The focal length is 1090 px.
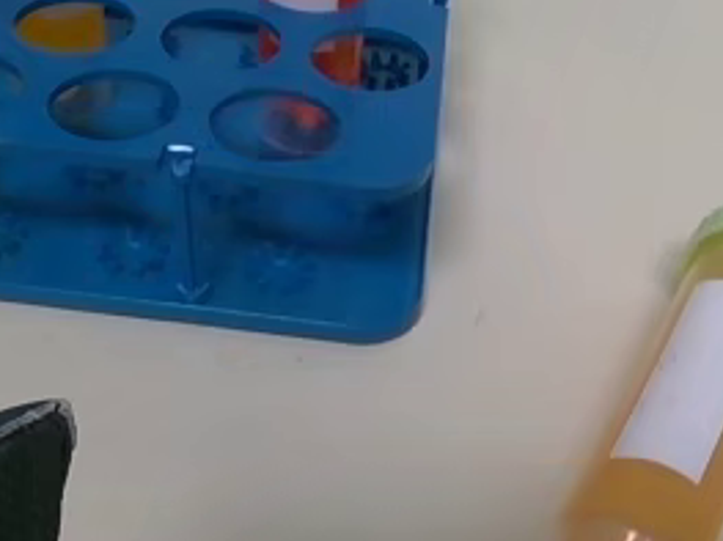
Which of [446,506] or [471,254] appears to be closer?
[446,506]

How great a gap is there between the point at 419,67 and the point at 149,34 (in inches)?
2.53

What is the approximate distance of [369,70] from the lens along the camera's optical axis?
0.895ft

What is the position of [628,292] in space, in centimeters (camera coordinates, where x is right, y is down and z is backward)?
(6.7, 0.6, -27.9)

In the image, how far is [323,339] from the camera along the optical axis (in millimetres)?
258

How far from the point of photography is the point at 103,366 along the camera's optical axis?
24.5 centimetres

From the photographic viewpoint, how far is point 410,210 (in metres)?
0.28

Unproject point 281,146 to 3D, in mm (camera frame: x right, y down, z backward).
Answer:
(-17, -26, -242)

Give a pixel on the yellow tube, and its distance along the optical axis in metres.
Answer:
[691, 418], 0.212 metres

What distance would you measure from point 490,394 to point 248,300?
0.06 m

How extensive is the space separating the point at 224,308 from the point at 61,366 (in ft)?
0.13

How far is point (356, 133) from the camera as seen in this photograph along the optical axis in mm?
241

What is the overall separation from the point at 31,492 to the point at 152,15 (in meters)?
0.20

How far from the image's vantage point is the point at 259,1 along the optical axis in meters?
0.28

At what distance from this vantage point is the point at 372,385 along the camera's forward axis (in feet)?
0.82

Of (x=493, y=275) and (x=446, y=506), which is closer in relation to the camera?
(x=446, y=506)

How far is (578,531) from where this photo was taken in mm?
200
